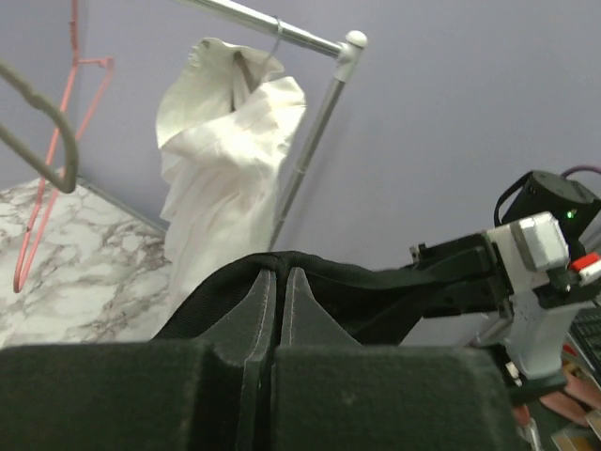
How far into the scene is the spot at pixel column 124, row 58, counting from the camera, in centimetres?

76.6

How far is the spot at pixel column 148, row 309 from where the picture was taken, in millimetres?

707

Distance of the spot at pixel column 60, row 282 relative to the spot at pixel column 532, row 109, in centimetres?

86.8

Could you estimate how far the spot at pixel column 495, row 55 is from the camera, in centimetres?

56.6

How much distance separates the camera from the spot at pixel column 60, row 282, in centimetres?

67.0

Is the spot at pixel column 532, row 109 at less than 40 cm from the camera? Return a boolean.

False

